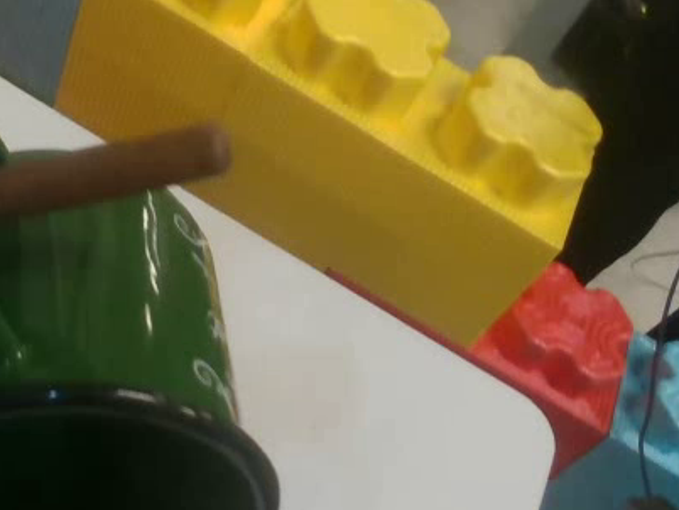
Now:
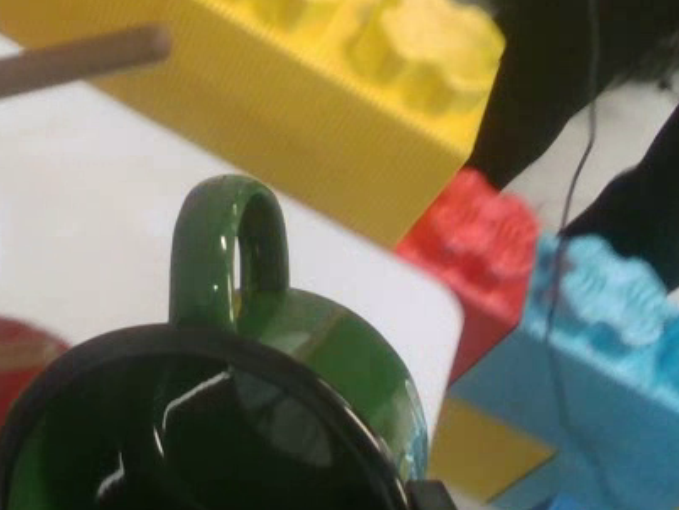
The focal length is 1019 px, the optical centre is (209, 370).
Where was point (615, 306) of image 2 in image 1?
out of view
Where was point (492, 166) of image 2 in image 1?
[582, 259]
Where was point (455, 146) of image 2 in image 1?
[545, 238]
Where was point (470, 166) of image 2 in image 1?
[560, 260]
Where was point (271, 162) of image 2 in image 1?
[343, 248]
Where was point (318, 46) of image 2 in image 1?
[400, 128]
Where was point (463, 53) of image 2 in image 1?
[557, 139]
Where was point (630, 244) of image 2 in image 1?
out of view
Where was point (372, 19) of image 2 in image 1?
[459, 100]
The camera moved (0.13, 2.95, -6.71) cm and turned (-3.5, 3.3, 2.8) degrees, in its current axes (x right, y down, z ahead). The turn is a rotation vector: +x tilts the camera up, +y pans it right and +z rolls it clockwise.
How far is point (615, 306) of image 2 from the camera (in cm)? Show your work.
Match in image 1: out of view, so can't triangulate
Estimated depth ~ 104.8 cm
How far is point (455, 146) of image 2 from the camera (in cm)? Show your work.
Match in image 1: (545, 238)
Lens distortion: small
Corrected for the turn = (545, 238) rotated by (3.5, -3.3, -2.8) degrees = (476, 162)
Shift in x = 476 - 455 = 21 px
Pixels from centre = 476 - 209 = 267 px
Depth = (focal length * move right - pixels from centre * move ahead) / shift = (1019 * 0.13 - 267 * (-6.71)) / 21 = (132.47 - (-1791.57)) / 21 = 1924.04 / 21 = 91.6 cm
